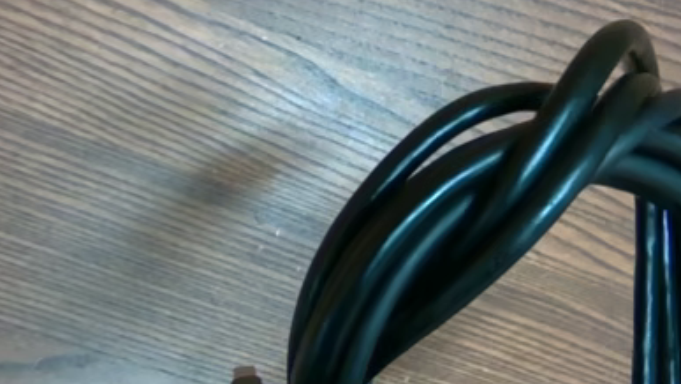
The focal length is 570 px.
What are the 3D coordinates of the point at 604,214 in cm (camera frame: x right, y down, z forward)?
(13.7, 1.2, 30.1)

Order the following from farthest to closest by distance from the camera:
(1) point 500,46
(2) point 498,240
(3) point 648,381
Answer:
(1) point 500,46, (3) point 648,381, (2) point 498,240

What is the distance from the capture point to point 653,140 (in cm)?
8.3

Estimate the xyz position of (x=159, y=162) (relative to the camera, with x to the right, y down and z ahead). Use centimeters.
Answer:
(-8.0, -1.3, 25.2)

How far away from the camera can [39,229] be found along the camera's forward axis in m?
0.24

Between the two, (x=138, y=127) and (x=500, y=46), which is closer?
(x=138, y=127)

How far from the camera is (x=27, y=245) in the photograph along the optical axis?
9.51 inches

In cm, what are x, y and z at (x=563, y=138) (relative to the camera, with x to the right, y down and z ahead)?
(2.9, -0.7, 7.6)

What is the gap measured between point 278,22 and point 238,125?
0.164 ft

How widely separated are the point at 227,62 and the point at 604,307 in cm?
22.9

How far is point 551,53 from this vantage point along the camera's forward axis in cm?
29.0

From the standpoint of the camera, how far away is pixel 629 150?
0.264 ft

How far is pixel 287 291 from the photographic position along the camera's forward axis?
26.7 cm

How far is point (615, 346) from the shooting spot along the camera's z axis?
1.004ft

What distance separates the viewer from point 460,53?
0.28 meters

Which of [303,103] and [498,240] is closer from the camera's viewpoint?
[498,240]

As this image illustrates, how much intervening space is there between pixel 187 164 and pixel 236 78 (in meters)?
0.04

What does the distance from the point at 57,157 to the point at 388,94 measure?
150mm

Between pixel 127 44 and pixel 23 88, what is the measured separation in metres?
0.05

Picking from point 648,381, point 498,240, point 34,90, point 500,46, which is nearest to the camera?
point 498,240

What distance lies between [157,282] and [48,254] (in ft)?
0.16

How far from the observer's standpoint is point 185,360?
25.8 centimetres
